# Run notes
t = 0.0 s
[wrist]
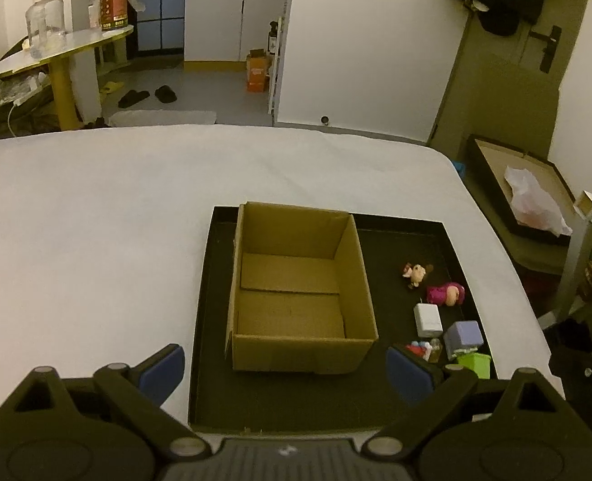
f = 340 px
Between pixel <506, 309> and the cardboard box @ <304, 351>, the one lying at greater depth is pixel <506, 309>.
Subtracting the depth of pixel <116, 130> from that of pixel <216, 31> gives 148 centimeters.
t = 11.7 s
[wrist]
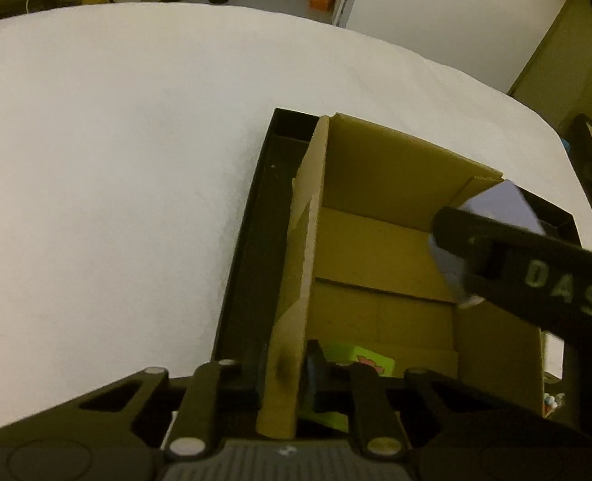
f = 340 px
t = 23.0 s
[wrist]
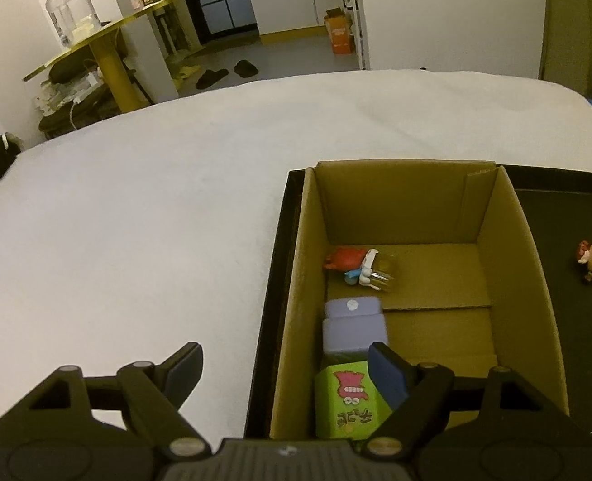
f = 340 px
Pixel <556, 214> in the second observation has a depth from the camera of 34 centimeters.
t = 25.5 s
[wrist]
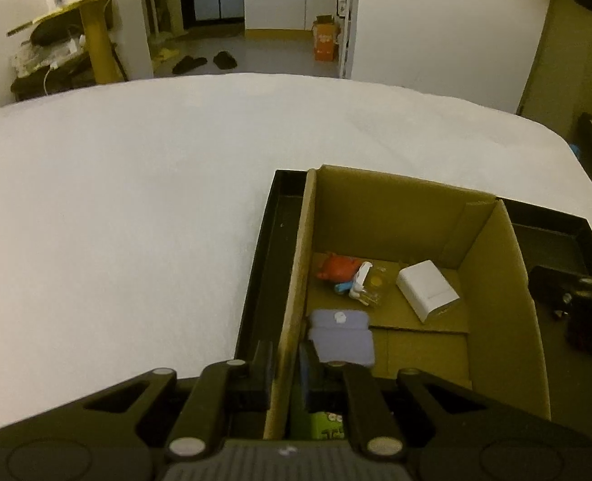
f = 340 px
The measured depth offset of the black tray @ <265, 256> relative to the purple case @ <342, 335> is 9 centimeters.
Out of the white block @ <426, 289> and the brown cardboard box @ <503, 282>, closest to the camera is the brown cardboard box.
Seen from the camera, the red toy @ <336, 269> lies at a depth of 25 centimeters.
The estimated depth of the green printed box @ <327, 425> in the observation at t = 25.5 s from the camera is 16 centimeters.
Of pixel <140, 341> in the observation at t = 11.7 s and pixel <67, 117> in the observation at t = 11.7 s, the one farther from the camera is pixel <67, 117> in the observation at t = 11.7 s.
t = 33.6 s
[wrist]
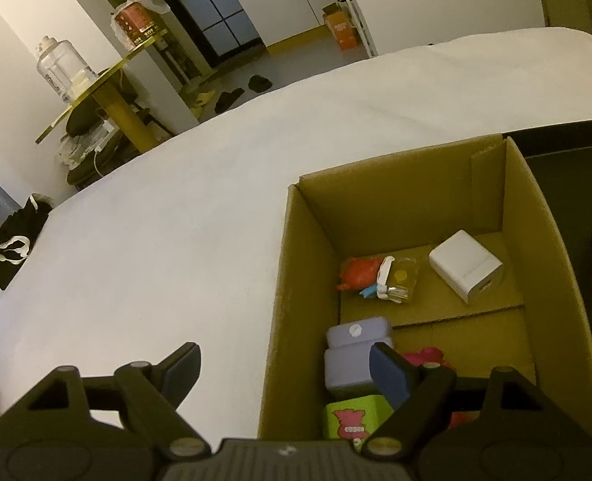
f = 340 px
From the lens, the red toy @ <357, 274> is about 23 centimeters away.
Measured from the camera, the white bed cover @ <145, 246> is 46 centimeters away.
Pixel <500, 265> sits 19 centimeters from the camera.
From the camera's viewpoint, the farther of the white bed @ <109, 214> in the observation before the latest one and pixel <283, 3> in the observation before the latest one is pixel <283, 3> in the observation before the latest one.
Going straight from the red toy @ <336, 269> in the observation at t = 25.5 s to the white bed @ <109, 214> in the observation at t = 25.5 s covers 26 centimeters.
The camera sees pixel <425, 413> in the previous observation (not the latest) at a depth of 7 centimeters.
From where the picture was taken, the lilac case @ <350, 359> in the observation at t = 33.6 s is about 18 centimeters away.
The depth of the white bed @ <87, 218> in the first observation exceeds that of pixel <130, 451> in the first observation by 46 centimeters.
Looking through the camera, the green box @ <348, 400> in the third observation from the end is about 17 centimeters away.
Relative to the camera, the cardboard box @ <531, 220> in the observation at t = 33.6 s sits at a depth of 15 centimeters.
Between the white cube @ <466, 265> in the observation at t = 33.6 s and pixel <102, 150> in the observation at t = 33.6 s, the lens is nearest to the white cube @ <466, 265> in the observation at t = 33.6 s.
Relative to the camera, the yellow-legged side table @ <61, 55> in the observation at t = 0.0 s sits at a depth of 62 centimeters.
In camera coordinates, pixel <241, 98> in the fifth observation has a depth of 195 centimeters.
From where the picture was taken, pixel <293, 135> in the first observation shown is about 81 centimeters away.
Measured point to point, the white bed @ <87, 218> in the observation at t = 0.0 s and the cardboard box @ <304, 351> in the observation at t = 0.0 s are 45 centimeters apart.
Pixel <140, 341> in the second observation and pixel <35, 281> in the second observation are 10 centimeters apart.
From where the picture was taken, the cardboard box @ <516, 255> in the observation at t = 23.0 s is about 19 centimeters away.
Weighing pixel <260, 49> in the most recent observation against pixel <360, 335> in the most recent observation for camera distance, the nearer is pixel <360, 335> in the most recent observation.
